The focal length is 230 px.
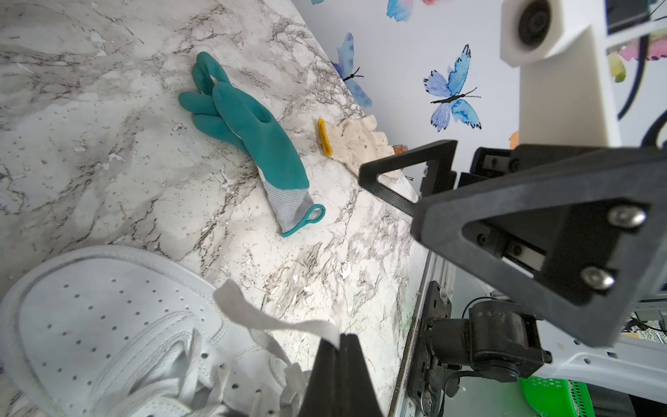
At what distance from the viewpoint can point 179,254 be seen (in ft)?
0.672

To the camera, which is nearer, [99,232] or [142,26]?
[99,232]

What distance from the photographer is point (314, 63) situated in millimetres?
430

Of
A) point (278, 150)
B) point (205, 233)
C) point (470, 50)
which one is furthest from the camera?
point (470, 50)

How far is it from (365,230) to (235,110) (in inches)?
9.62

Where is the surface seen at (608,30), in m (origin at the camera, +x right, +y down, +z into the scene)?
(0.098, -0.062, 0.084)

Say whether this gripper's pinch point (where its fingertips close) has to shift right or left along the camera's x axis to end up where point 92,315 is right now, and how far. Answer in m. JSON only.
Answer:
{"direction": "left", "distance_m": 0.131}

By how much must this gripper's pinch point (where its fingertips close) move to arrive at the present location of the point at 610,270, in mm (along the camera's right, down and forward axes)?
(78, -35, -29)

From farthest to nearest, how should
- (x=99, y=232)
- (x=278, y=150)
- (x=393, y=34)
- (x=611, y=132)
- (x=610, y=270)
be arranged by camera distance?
1. (x=393, y=34)
2. (x=278, y=150)
3. (x=99, y=232)
4. (x=611, y=132)
5. (x=610, y=270)

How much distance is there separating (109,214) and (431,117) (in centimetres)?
53.6

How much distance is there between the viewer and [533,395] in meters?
0.558

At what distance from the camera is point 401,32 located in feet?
1.472

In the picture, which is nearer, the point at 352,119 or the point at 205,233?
the point at 205,233

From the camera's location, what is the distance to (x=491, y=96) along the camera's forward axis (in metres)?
0.437

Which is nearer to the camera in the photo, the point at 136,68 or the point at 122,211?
the point at 122,211

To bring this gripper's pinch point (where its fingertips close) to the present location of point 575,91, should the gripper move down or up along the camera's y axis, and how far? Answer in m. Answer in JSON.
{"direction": "up", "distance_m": 0.097}

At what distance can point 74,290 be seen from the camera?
125 mm

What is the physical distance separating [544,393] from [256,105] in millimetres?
811

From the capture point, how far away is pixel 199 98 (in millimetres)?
236

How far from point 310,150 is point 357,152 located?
0.336 feet

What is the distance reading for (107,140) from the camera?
195 millimetres

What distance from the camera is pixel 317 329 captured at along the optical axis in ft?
0.324

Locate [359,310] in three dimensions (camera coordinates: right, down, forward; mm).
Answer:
(32, 126, 324)

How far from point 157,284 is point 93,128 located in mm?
144

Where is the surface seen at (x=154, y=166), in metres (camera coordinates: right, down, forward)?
(-0.165, -0.039, 0.212)

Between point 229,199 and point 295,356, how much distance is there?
6.70 inches

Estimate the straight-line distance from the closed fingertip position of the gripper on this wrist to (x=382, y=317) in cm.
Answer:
28.0
